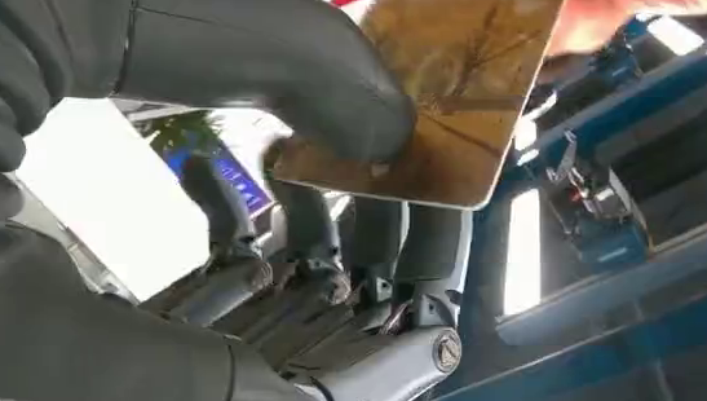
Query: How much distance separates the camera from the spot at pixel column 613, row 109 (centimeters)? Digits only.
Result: 342.1
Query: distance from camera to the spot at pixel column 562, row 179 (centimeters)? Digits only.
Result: 217.4
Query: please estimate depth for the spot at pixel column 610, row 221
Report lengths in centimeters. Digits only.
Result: 217.0
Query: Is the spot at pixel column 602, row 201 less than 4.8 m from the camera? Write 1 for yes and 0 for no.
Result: 1
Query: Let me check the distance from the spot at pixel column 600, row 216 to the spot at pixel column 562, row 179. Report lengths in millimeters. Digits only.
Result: 222
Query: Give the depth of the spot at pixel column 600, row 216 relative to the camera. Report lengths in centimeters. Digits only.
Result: 218.1
